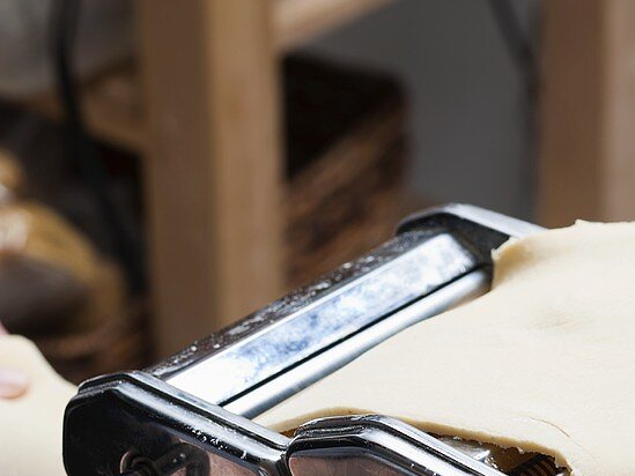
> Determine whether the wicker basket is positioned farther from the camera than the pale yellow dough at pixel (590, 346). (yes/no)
Yes.
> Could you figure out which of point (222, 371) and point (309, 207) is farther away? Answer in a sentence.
Point (309, 207) is deeper.
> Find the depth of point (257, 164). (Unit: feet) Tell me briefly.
About 5.0 ft.
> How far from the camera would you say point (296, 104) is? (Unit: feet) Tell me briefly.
6.1 ft from the camera.
